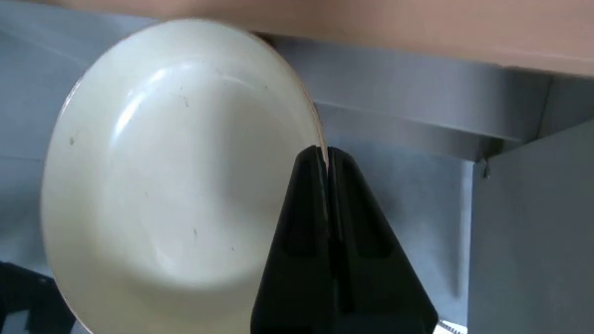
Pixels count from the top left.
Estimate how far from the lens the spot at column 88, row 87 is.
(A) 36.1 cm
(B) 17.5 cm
(B) 17.5 cm
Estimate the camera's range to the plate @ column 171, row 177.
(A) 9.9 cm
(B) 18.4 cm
(B) 18.4 cm
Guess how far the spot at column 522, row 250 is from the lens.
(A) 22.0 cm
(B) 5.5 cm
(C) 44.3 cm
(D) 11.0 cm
(C) 44.3 cm
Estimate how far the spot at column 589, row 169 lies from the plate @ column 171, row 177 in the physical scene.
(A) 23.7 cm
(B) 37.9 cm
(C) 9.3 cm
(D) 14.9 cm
(B) 37.9 cm
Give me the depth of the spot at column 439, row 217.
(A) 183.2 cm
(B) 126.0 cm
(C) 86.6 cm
(C) 86.6 cm
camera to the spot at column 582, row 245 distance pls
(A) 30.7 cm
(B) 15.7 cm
(A) 30.7 cm
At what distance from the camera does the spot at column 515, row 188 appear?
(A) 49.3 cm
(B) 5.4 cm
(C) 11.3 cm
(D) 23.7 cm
(A) 49.3 cm
